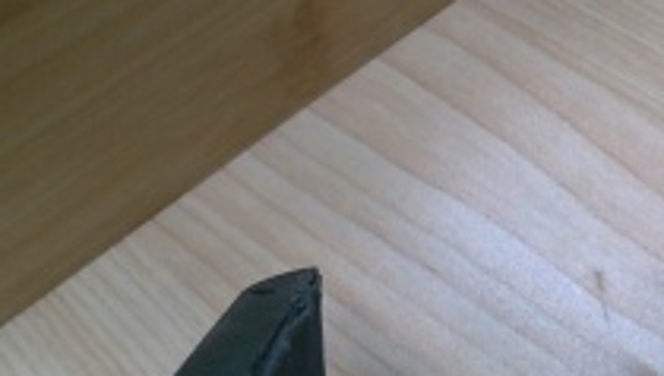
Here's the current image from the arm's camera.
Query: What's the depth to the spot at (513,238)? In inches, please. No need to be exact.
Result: approx. 5 in
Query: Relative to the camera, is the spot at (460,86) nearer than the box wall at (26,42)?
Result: no
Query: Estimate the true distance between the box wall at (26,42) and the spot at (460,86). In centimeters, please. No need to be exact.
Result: approx. 8 cm
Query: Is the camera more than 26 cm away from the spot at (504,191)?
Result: no
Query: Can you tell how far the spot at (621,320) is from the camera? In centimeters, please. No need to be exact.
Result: approx. 11 cm
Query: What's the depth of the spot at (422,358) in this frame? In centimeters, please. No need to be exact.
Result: approx. 11 cm
